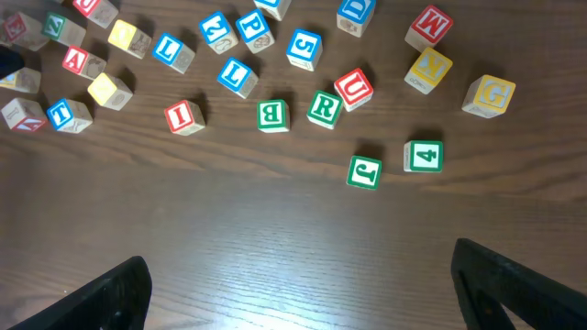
With the camera turning leftward, would whatever is at the centre of the current view leave the shot later or earlier than the yellow block at pixel 433,64?
[A] later [B] earlier
-> [A] later
Suppose the yellow block at pixel 433,64 gets bumped rightward in the photo. Does that move it toward the centre?
[A] no [B] yes
-> [A] no
Compared with the green-framed block at pixel 365,168, does the yellow block at pixel 433,64 have more room between it and the photo's bottom edge?
[A] no [B] yes
-> [B] yes
